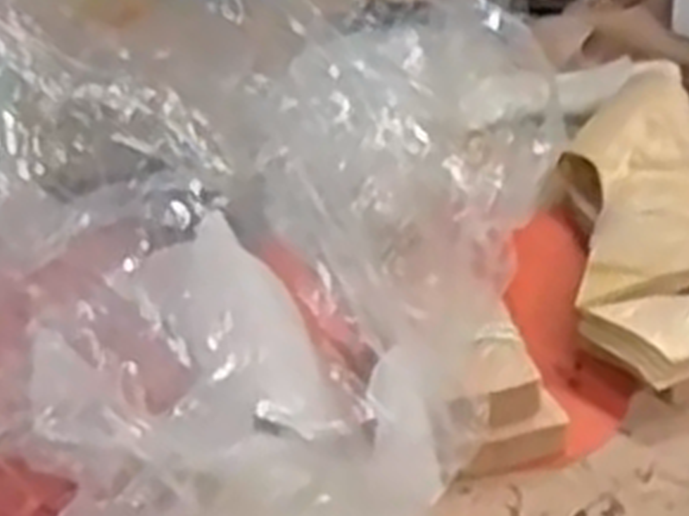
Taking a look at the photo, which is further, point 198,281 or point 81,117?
point 198,281

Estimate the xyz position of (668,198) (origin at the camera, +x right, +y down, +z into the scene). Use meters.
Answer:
(0.176, -0.032, 0.752)

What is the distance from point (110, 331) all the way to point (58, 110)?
0.379 feet

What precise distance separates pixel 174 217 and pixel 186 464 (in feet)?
0.337

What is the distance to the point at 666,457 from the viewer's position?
2.086 ft

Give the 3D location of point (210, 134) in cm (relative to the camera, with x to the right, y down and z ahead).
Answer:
(-5.4, -5.1, 58.2)

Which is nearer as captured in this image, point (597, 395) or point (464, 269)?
point (464, 269)

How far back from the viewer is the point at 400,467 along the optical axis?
0.562 meters

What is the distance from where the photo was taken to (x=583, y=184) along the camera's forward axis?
2.589 feet

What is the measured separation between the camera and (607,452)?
2.107 feet

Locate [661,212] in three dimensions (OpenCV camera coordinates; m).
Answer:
(0.165, -0.023, 0.720)

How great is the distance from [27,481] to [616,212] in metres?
0.312

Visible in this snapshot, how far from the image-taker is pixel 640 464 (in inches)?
24.97

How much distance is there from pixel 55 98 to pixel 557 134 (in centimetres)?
39.1

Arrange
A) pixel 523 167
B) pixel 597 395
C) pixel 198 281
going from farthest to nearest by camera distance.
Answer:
pixel 597 395 → pixel 198 281 → pixel 523 167

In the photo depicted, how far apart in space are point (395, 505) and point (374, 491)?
0.041 ft

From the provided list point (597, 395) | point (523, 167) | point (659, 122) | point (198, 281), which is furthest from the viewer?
point (659, 122)

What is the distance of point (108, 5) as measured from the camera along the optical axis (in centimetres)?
104.1

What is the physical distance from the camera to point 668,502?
0.613 meters

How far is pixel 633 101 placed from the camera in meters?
0.821

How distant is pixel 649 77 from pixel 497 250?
0.339m

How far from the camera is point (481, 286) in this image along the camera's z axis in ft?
1.816
